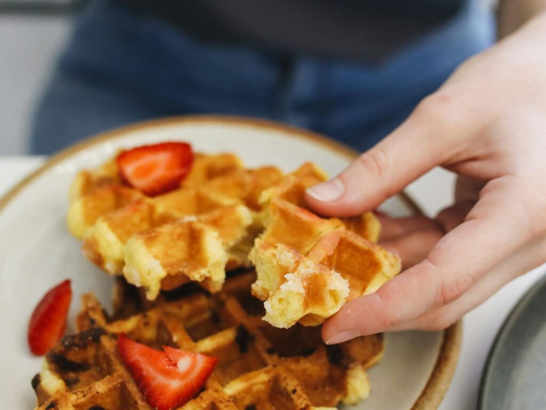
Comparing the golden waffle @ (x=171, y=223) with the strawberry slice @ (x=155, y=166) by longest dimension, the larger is the golden waffle.
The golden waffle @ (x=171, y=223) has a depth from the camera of 0.349 meters.
